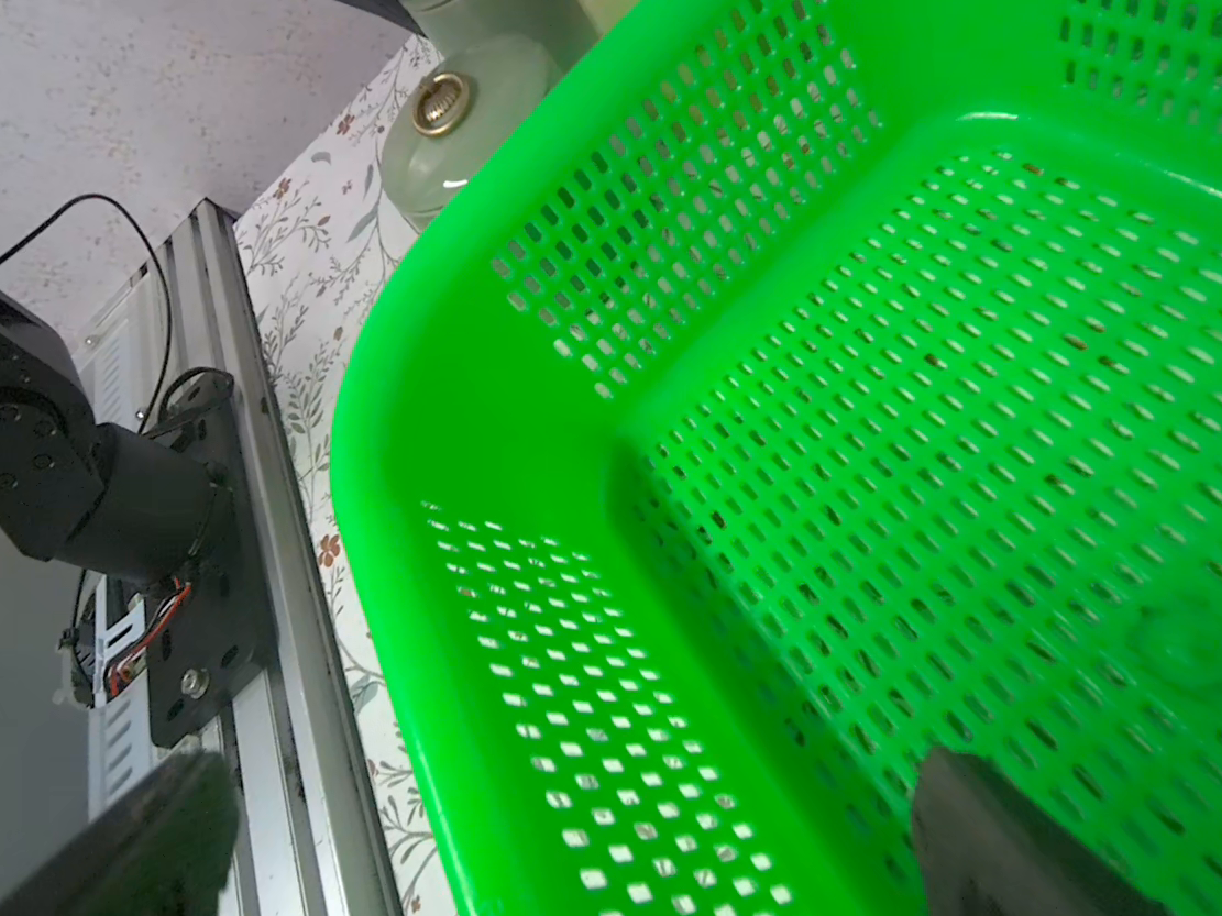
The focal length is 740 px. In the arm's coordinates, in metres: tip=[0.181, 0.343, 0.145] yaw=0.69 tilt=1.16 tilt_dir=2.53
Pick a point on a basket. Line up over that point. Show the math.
Basket: at (1002, 354)
Spot straight below the gripper: (833, 872)
Error right in the picture ~ 0.074 m
Error up in the picture ~ 0.121 m
Picture right, in the arm's axes = (cos(yaw), sin(yaw)) = (cos(0.69), sin(0.69)) = (0.771, 0.637)
Picture up, in the arm's axes = (-sin(yaw), cos(yaw)) = (-0.637, 0.771)
Move = error right * picture right + error up * picture up = 0.074 * (0.771, 0.637) + 0.121 * (-0.637, 0.771) = (-0.020, 0.140) m
Goal = tip + move = (0.181, 0.343) + (-0.020, 0.140) = (0.161, 0.483) m
Distance to move = sqrt((-0.020)**2 + 0.140**2) = 0.141 m
Already lined up (within 0.02 m)? 0.141 >= 0.02, so no
